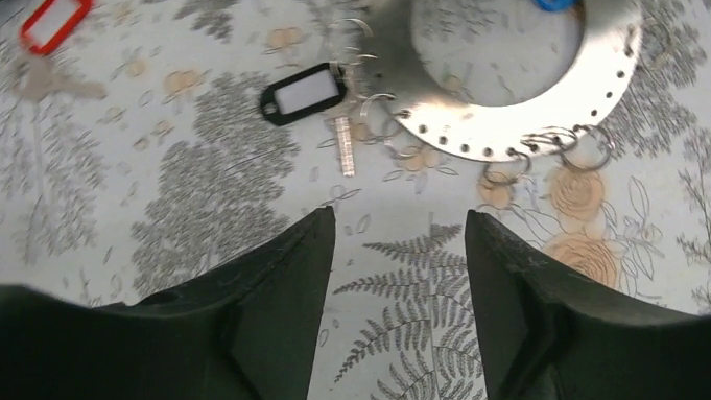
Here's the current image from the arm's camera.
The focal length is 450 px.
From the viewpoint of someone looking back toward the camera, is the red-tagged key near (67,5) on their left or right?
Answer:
right
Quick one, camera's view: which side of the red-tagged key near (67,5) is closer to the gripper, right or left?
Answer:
right
